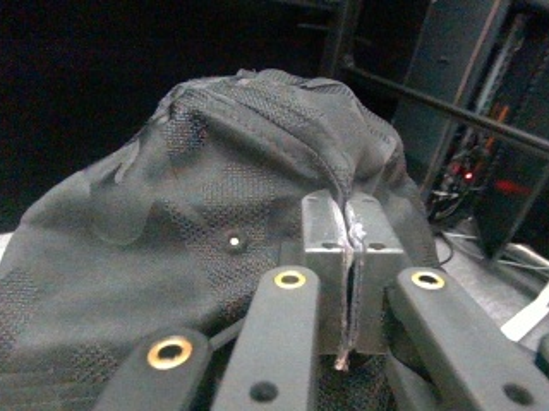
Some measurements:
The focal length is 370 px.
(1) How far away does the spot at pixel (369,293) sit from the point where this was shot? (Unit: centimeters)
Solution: I'd estimate 8.1 centimeters.
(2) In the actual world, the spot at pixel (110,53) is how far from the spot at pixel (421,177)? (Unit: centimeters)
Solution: Close to 116.9 centimeters.
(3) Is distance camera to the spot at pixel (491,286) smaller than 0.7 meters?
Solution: No.
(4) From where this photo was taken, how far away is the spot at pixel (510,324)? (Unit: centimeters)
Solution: It's about 140.3 centimeters away.
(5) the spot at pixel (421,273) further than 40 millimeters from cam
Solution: Yes.
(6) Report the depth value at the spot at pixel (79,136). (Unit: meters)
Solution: About 1.113 meters from the camera.
